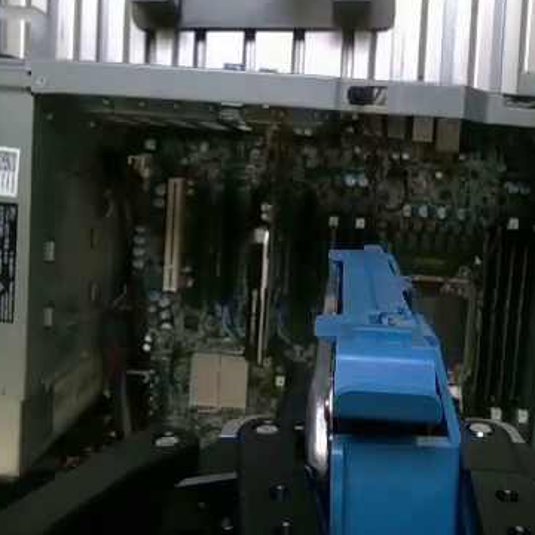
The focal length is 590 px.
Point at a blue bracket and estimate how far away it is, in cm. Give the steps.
Position in the image: (394, 476)
Endpoints: (334, 399), (448, 391)
Apparent size = √((448 − 334)² + (399 − 391)²) = 114 px
True size ≈ 2.1 cm
Depth = focal length × true size ÷ apparent size = 590 × 2.1 ÷ 114 = 10.9 cm
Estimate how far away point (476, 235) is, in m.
0.460
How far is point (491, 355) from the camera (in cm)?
46.7
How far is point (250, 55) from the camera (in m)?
0.463
